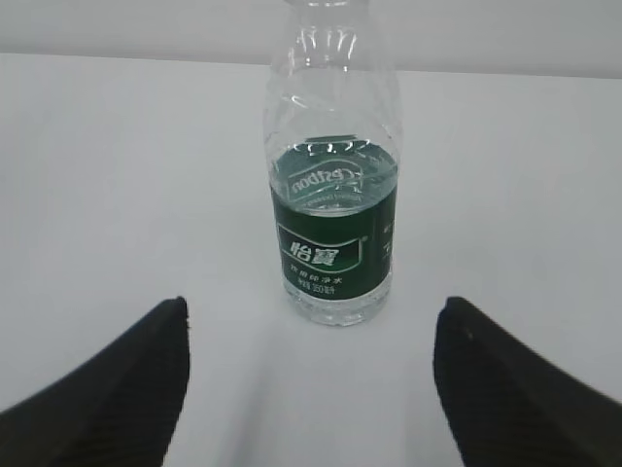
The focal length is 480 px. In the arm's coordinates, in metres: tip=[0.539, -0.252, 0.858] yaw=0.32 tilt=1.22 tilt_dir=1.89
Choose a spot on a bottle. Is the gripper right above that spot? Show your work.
Bottle: at (330, 204)
Where the gripper would land: (306, 460)
Gap right in the picture ~ 0.010 m
Gap up in the picture ~ 0.069 m
Picture right, in the arm's axes = (cos(yaw), sin(yaw)) = (cos(0.32), sin(0.32)) = (0.949, 0.315)
Picture up, in the arm's axes = (-sin(yaw), cos(yaw)) = (-0.315, 0.949)
Move = gap right * picture right + gap up * picture up = 0.010 * (0.949, 0.315) + 0.069 * (-0.315, 0.949) = (-0.012, 0.069) m
New position = tip + move = (0.539, -0.252) + (-0.012, 0.069) = (0.527, -0.183) m
Length of the move = sqrt((-0.012)**2 + 0.069**2) = 0.070 m
Lined up (within 0.02 m)? 0.070 >= 0.02, so no
